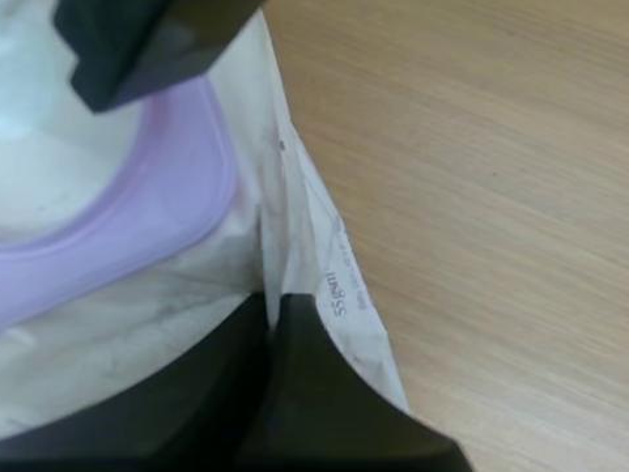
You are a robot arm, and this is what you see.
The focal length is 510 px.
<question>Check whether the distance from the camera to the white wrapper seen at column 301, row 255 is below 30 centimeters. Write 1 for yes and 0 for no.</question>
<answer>1</answer>
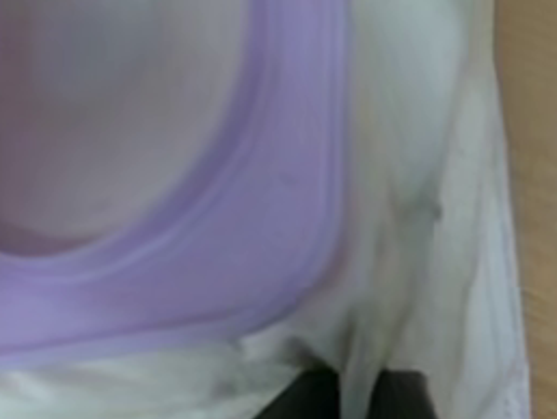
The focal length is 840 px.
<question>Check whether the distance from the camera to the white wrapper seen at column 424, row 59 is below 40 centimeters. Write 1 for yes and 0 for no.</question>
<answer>1</answer>
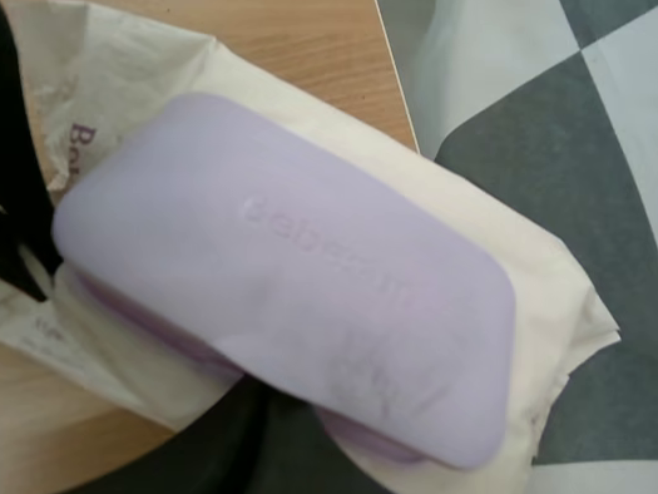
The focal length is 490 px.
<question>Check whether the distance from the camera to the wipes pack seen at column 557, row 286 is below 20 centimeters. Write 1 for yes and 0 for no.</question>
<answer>1</answer>
